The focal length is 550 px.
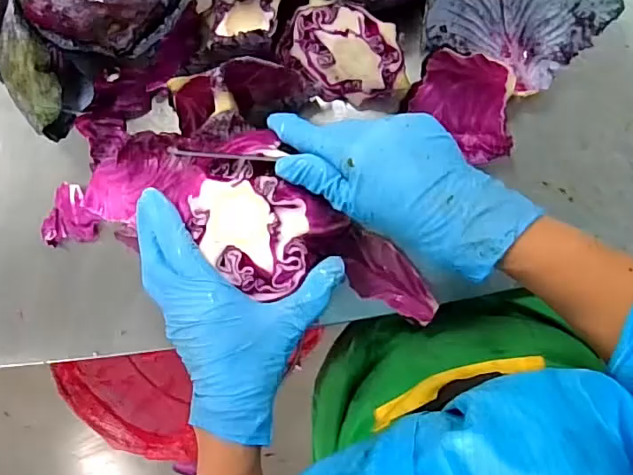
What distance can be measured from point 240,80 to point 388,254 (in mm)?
191

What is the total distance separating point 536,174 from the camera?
45.5 centimetres

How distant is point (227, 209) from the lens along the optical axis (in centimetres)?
36.0

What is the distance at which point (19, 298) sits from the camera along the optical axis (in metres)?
0.54

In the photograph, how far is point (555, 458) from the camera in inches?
8.74

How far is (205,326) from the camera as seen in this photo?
34.0cm

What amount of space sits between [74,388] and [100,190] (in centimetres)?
39.5

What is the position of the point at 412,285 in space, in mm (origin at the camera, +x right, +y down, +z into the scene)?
(82, 41, 463)

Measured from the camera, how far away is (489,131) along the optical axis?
445 millimetres

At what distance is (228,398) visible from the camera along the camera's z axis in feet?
1.12

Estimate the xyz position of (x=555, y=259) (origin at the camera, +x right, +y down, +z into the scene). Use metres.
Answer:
(0.147, 0.014, 0.312)

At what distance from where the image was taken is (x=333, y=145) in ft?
1.09

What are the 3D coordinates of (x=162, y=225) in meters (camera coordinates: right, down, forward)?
(-0.102, -0.008, 0.353)

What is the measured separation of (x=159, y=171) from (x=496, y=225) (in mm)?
297

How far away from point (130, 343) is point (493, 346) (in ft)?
1.15

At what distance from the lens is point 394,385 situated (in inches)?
17.23
